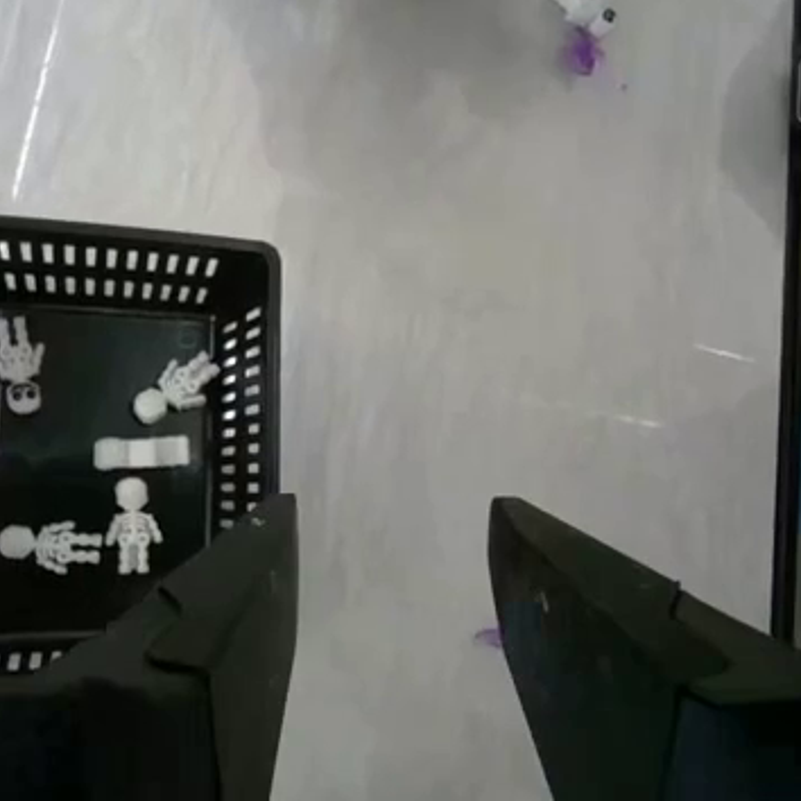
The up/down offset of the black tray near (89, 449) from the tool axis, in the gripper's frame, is 54 mm down.
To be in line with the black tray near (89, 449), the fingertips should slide 100 mm to the left.
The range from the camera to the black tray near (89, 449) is 272 mm.
